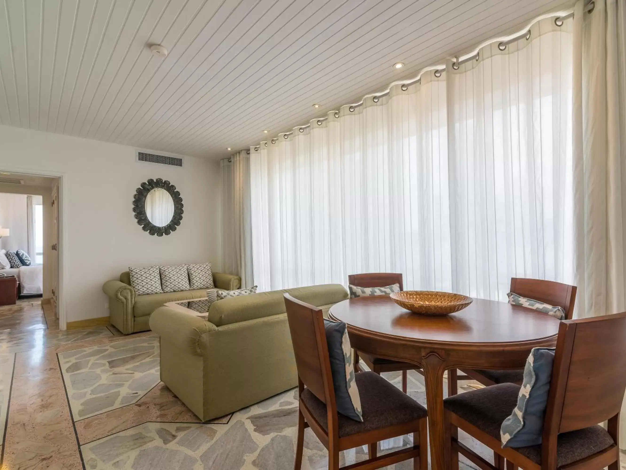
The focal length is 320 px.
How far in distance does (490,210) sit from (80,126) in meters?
4.75

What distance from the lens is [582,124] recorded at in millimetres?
1970

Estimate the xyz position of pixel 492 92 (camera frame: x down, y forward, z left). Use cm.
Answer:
(-109, 245, -138)

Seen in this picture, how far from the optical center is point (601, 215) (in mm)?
1880

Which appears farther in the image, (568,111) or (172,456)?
(568,111)

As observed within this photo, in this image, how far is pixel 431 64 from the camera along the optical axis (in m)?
2.77

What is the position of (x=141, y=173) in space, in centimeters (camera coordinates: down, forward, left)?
(-98, 503, 273)

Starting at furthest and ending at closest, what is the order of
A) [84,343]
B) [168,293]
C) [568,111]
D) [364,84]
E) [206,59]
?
[168,293], [84,343], [364,84], [206,59], [568,111]

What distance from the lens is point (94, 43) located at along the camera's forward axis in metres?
2.28

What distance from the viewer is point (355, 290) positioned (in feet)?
7.75

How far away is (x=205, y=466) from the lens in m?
1.70

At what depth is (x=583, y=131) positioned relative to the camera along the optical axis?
1970mm

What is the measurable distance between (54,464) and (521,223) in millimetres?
3256

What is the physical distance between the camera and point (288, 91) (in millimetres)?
3170

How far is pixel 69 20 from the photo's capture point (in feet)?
6.72

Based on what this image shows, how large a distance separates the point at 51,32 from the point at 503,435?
335 centimetres

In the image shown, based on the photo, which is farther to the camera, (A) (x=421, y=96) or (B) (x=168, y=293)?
(B) (x=168, y=293)

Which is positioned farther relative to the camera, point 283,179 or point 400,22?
point 283,179

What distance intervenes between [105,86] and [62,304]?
314 centimetres

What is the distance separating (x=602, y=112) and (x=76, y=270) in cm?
580

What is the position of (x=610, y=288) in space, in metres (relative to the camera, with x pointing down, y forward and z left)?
(0.31, 1.84, -1.71)

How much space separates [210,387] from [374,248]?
6.48 ft

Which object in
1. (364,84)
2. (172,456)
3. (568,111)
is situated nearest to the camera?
(172,456)
